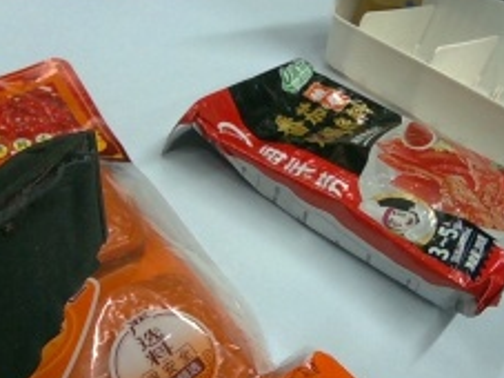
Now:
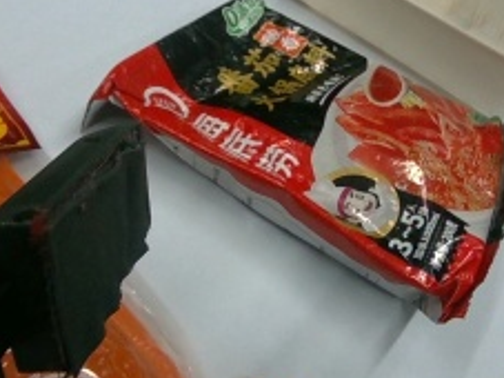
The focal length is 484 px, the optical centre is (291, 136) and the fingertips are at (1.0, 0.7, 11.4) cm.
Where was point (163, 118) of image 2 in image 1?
[236, 144]
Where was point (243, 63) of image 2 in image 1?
[295, 113]
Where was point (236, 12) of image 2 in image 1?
[290, 72]
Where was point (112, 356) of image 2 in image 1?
[202, 307]
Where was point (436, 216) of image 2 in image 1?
[468, 231]
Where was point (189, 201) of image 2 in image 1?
[252, 216]
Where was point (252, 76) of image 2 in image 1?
[303, 123]
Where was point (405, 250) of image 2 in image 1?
[443, 255]
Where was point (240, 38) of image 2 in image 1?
[293, 94]
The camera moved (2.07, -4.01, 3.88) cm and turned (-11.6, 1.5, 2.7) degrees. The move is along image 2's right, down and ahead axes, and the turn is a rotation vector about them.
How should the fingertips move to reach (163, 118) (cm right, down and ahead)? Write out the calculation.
Match in image 1: (236, 144)
Lens distortion: small
Corrected for the turn = (236, 144) rotated by (11.6, -1.5, -2.7) degrees = (220, 48)
Parallax in y = 48 − 118 = -70 px
Pixels from centre = 48 − 136 = -88 px
Depth = (focal length × move down − pixels from centre × move ahead) / parallax = (484 × (-4.01) − (-88) × 3.88) / (-70) = (-1940.84 − (-341.44)) / (-70) = -1599.4 / (-70) = 22.8 cm
Right of the camera = (x − centre x) × depth / focal length = (163 − 291) × 22.8 / 484 = -6.0 cm
Down from the camera = (y − centre y) × depth / focal length = (118 − 136) × 22.8 / 484 = -0.8 cm
From the fingertips = (right, down, depth) − fingertips = (-6.0, -0.8, 22.8) − (1.0, 0.7, 11.4) = (-7.0, -1.5, 11.4) cm
Between the fingers? no
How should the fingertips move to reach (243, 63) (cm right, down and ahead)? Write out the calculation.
Match in image 1: (295, 113)
Lens distortion: small
Corrected for the turn = (295, 113) rotated by (11.6, -1.5, -2.7) degrees = (279, 13)
Parallax in y = 13 − 63 = -50 px
Pixels from centre = 13 − 136 = -123 px
Depth = (focal length × move down − pixels from centre × move ahead) / parallax = (484 × (-4.01) − (-123) × 3.88) / (-50) = (-1940.84 − (-477.24)) / (-50) = -1463.6 / (-50) = 29.3 cm
Right of the camera = (x − centre x) × depth / focal length = (243 − 291) × 29.3 / 484 = -2.9 cm
Down from the camera = (y − centre y) × depth / focal length = (63 − 136) × 29.3 / 484 = -4.4 cm
From the fingertips = (right, down, depth) − fingertips = (-2.9, -4.4, 29.3) − (1.0, 0.7, 11.4) = (-3.9, -5.1, 17.9) cm
Between the fingers? no
